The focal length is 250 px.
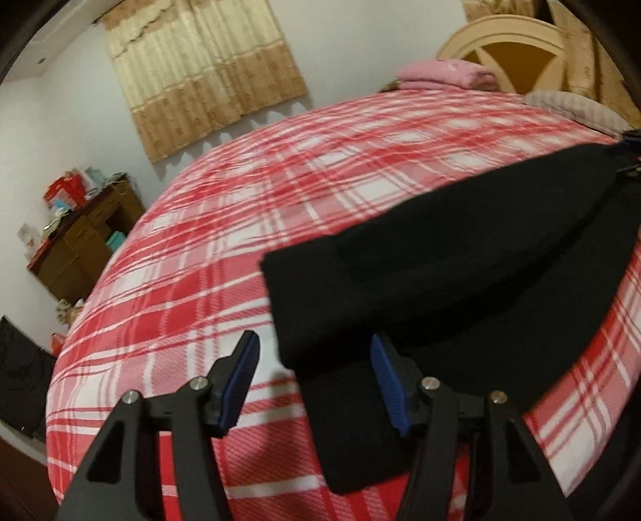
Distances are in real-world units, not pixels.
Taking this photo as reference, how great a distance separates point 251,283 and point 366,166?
24.4 centimetres

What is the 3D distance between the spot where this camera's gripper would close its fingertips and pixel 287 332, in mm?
15

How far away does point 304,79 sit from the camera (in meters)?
1.716

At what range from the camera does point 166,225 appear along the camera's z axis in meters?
0.373

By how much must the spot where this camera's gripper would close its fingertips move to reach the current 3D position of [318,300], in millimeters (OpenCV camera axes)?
(3, -20, 5)

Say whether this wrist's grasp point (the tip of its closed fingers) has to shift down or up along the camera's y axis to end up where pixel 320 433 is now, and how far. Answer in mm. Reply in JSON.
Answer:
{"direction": "down", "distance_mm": 40}

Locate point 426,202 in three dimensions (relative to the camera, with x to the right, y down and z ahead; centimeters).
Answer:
(8.9, -5.5, 17.1)

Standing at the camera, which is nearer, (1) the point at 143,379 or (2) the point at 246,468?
(2) the point at 246,468

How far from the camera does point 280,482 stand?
86 mm

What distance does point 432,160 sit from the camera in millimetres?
296

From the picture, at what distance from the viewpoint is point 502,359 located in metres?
0.101

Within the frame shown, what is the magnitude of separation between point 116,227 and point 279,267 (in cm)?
235.4

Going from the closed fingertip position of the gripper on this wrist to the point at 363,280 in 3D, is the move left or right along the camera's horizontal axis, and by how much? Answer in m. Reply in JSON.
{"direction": "right", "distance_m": 0.030}

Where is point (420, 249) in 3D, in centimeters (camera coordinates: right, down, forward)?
(7.1, -1.5, 15.0)

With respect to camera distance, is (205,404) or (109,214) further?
(109,214)

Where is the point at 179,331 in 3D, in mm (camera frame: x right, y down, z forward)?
(-107, 47, 173)

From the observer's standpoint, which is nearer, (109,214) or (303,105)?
(109,214)

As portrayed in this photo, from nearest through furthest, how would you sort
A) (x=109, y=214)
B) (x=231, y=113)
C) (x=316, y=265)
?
(x=316, y=265)
(x=109, y=214)
(x=231, y=113)

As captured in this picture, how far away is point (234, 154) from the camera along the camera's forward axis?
743 mm

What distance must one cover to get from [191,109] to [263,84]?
66.1cm

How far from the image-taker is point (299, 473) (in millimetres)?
89

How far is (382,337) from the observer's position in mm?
110

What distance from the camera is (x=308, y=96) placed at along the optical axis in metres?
1.830

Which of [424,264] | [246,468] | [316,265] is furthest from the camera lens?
[316,265]

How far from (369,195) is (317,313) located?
190mm

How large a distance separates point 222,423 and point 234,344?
0.321 ft

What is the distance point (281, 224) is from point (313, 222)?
39mm
